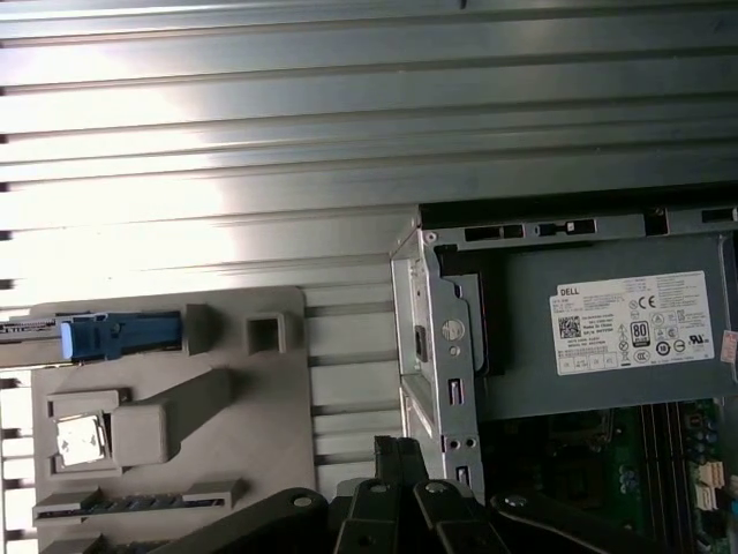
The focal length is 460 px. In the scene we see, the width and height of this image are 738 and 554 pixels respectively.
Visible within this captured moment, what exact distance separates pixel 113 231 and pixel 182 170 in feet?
0.247

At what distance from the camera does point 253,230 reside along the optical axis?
0.373 m

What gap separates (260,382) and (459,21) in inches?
13.54

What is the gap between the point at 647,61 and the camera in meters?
0.388

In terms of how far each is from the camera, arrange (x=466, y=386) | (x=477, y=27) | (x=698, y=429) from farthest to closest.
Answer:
1. (x=477, y=27)
2. (x=698, y=429)
3. (x=466, y=386)

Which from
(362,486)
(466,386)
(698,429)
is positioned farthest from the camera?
(698,429)

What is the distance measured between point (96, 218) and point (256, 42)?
7.77 inches

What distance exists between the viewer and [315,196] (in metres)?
0.375

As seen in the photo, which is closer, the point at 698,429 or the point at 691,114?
the point at 698,429

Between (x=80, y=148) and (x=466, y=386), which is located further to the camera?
(x=80, y=148)

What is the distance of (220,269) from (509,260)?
0.243 meters

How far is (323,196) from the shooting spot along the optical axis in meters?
0.375

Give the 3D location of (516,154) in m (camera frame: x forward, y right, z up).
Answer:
(0.381, 0.123, 0.108)

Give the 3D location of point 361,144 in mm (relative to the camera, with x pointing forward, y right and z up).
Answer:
(378, -6, 115)

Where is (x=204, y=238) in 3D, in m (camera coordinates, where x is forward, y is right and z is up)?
(0.371, -0.134, 0.037)

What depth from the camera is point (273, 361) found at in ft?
1.194

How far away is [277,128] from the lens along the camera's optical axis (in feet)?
1.236

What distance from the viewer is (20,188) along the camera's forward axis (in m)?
0.370

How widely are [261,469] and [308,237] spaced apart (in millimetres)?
189

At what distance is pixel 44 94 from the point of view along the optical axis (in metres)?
0.373

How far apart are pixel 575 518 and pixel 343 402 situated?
28.5cm

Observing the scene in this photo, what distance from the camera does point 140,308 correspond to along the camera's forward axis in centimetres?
36.4

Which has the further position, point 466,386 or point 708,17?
point 708,17
